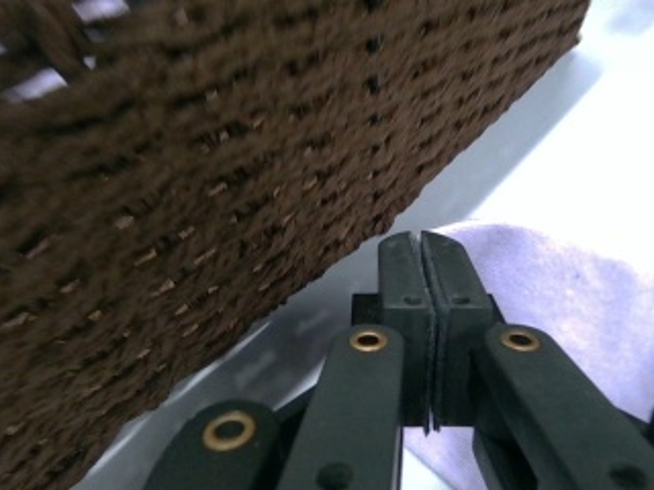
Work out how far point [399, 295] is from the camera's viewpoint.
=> That's 3.3 inches.
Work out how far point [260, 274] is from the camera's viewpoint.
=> That's 5.5 inches.
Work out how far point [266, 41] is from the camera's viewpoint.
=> That's 3.6 inches.
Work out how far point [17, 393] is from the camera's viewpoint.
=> That's 3.9 inches.
